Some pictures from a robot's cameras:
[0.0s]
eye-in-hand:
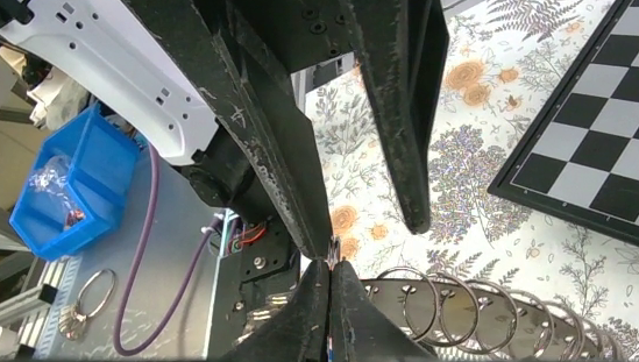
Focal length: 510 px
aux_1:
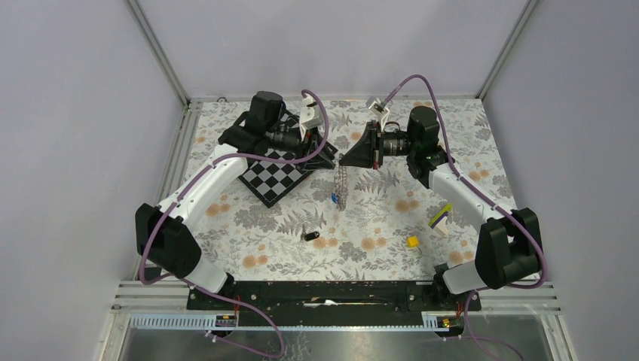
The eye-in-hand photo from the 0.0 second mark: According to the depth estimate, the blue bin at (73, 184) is 79.6 cm from the camera.
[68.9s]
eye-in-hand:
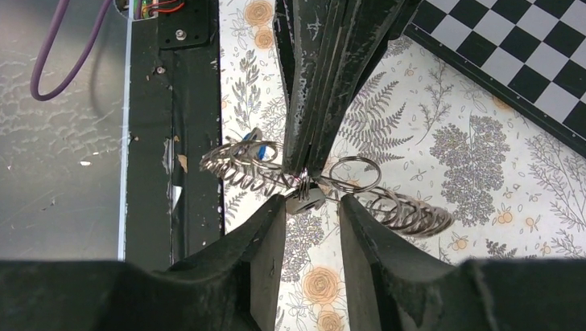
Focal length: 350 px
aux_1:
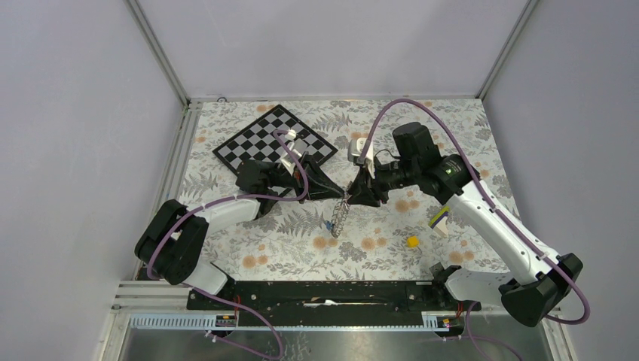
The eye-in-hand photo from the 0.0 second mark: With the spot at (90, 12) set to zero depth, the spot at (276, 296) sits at 11.0 cm.
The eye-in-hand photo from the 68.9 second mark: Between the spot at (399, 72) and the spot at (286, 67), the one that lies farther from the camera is the spot at (399, 72).
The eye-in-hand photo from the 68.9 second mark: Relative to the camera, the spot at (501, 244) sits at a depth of 37.1 cm.
